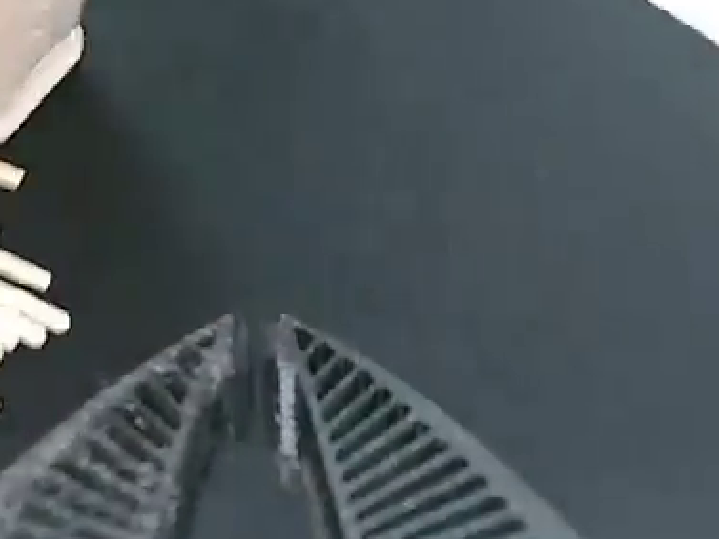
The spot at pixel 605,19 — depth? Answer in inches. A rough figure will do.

17

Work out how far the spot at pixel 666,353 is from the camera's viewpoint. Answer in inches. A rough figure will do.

14

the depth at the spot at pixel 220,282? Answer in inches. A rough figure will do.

11

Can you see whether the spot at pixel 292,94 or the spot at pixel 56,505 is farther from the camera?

spot at pixel 292,94

